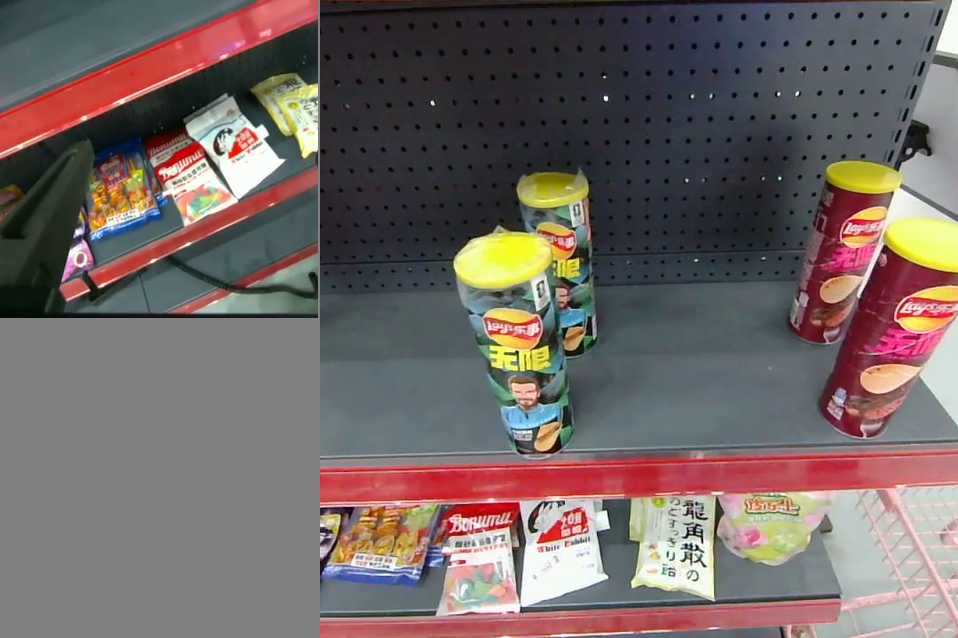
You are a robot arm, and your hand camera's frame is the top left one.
Give me the direct distance from the surface at (239, 142) to the surface at (54, 121).
1) 45cm
2) 19cm
3) 30cm
4) 13cm
1
Tell me which of the surface at (239, 142) and the surface at (247, 240) is more distant from the lens.
1) the surface at (239, 142)
2) the surface at (247, 240)
2
Is it the surface at (54, 121) or the surface at (107, 185) that's farther from the camera?
1) the surface at (107, 185)
2) the surface at (54, 121)
1
